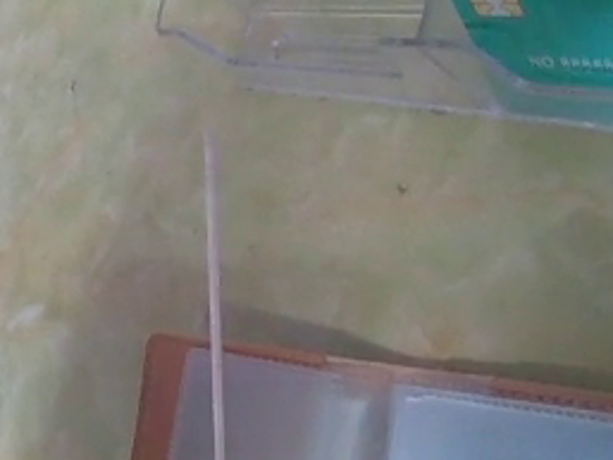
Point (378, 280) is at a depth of 220 millimetres.
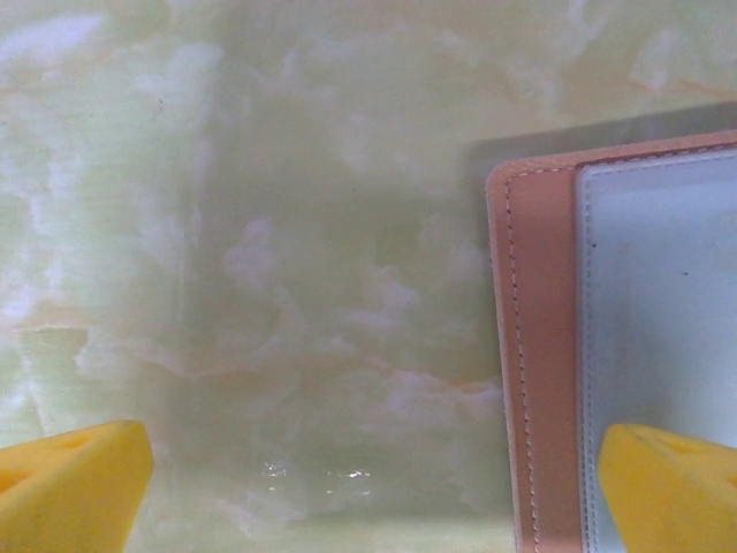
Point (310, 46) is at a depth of 93 millimetres.
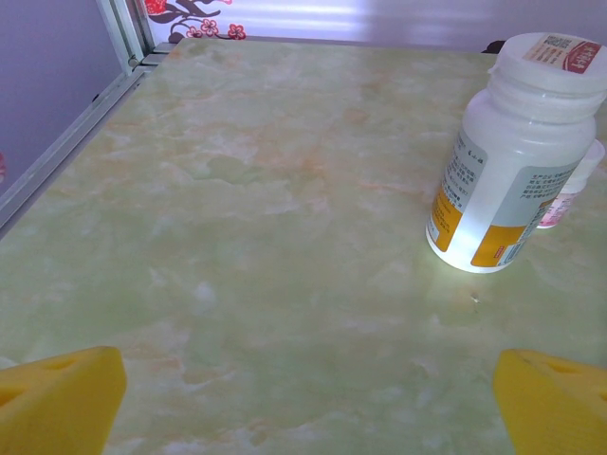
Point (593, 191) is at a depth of 240 millimetres.
